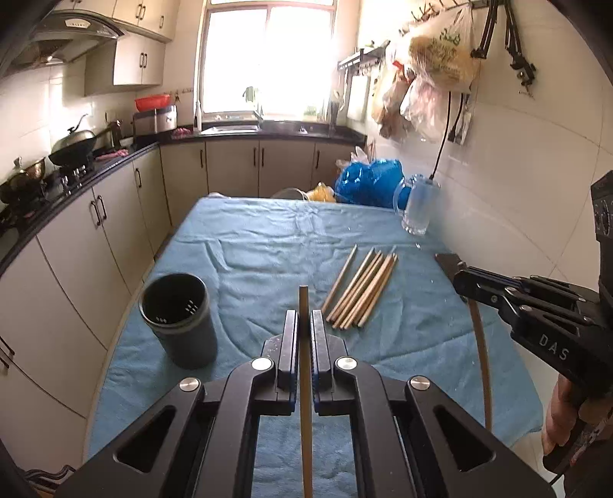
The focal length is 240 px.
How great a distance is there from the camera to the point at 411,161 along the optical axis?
92.1 cm

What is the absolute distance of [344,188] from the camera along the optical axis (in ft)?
3.076

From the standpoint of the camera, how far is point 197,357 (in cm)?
24.4

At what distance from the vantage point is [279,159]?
4.829 ft

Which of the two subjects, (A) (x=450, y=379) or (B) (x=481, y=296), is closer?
(B) (x=481, y=296)

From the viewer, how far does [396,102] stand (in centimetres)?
84.4

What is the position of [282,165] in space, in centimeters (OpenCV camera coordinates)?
(-15.0, -61.1, 149.8)

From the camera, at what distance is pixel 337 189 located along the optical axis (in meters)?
0.991

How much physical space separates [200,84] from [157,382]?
2244 mm

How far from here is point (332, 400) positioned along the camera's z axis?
6.5cm

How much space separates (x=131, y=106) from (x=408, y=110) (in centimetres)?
206.8

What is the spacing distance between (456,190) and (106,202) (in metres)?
1.476

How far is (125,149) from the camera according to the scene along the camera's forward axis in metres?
1.007

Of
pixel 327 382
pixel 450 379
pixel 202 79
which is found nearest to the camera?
pixel 327 382

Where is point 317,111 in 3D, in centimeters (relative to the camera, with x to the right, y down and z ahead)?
(11.4, -127.5, 179.0)

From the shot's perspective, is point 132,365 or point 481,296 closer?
point 481,296

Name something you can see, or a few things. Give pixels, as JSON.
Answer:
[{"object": "dark round utensil holder", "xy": [178, 319]}, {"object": "glass mug", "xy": [417, 209]}]

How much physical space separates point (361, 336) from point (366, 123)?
4.928ft
